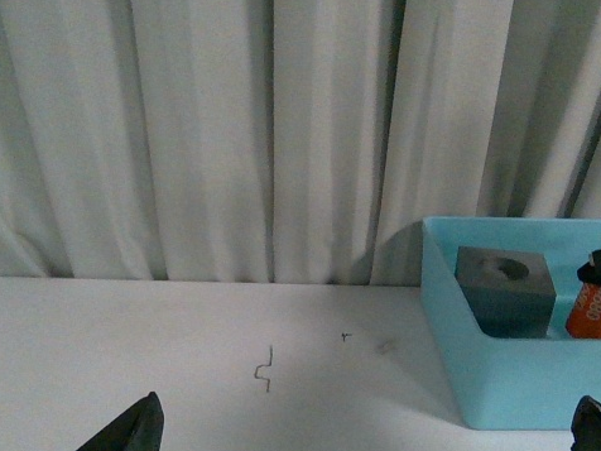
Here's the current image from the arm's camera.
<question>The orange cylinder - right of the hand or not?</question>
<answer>yes</answer>
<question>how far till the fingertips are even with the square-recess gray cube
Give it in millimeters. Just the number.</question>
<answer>340</answer>
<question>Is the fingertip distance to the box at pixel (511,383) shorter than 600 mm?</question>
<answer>yes</answer>
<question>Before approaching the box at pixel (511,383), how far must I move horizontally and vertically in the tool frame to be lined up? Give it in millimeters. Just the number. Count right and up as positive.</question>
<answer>[150, -190]</answer>
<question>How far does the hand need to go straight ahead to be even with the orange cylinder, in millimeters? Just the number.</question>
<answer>301</answer>
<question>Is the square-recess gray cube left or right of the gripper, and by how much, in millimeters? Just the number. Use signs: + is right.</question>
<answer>177</answer>
